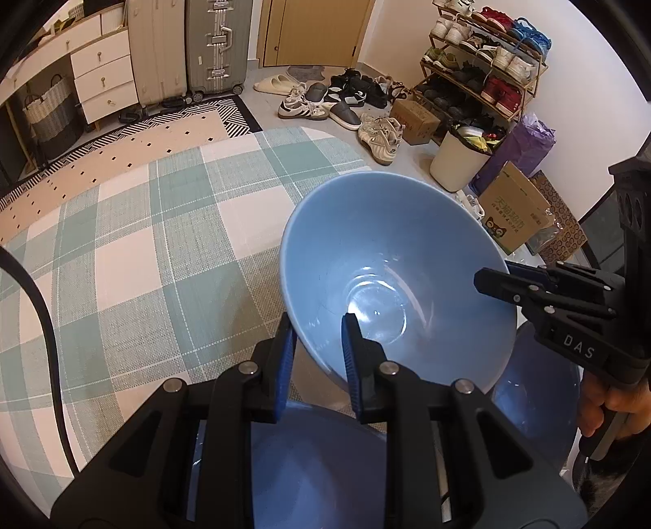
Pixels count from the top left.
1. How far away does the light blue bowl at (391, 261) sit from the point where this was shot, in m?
about 0.22 m
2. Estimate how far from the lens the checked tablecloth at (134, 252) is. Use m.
about 0.24 m
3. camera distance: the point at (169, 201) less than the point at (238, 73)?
yes
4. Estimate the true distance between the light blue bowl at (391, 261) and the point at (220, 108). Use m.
about 1.72 m
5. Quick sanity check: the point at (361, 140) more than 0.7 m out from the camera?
yes
